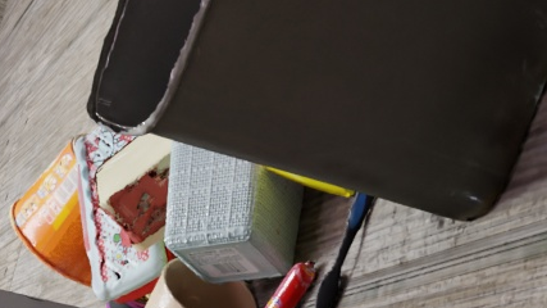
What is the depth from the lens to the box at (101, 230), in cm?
113.0
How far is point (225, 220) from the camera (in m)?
0.871
